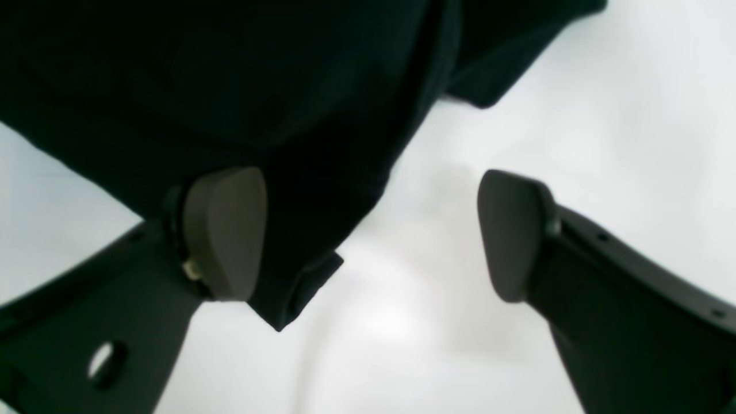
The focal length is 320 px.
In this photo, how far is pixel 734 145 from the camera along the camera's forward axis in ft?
0.344

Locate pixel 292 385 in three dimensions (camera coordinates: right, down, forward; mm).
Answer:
(-39, 91, 160)

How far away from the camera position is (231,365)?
0.166 metres

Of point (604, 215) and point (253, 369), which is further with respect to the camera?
point (253, 369)

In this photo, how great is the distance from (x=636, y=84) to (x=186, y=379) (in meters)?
0.249

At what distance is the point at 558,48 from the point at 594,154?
0.041 m

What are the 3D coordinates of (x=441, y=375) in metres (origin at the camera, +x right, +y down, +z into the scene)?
(0.032, 0.075, 0.140)

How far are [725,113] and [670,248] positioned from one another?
0.161 ft

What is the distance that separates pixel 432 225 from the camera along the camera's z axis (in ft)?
0.432

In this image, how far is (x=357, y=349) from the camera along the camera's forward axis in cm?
14.8

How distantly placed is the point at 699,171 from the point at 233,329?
20.8cm

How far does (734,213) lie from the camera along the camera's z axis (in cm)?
10.8

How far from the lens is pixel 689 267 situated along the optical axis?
4.49 inches

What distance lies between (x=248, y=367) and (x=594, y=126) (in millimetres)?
191

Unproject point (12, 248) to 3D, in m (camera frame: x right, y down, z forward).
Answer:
(-0.230, 0.027, 0.199)

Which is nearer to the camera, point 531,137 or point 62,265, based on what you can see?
point 531,137

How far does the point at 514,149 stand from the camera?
0.397 ft

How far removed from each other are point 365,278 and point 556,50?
11.5cm

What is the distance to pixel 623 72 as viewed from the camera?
0.109 meters

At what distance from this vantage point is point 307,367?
15.6 centimetres
